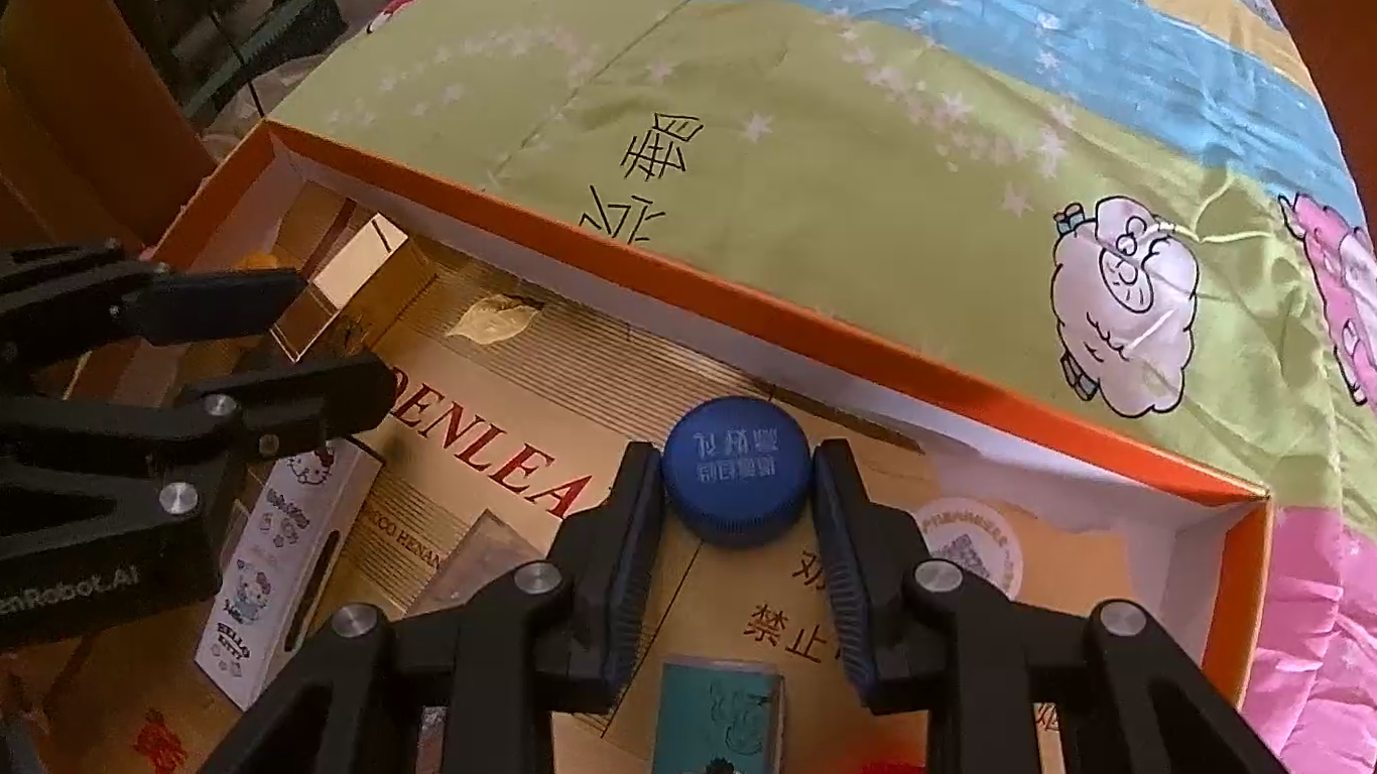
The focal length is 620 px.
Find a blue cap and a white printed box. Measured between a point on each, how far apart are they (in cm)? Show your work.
Blue cap: pixel (734, 458), depth ~ 11.5 cm
White printed box: pixel (314, 494), depth ~ 11.4 cm
Offset across the image ~ 9.9 cm
Depth offset = 11.5 - 11.4 = 0.1 cm
Total distance = sqrt(offset across the image**2 + depth offset**2) = sqrt(9.9**2 + 0.1**2) = 9.9 cm
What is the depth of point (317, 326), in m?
0.134
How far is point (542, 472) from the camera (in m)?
0.130
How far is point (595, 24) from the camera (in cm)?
22.7
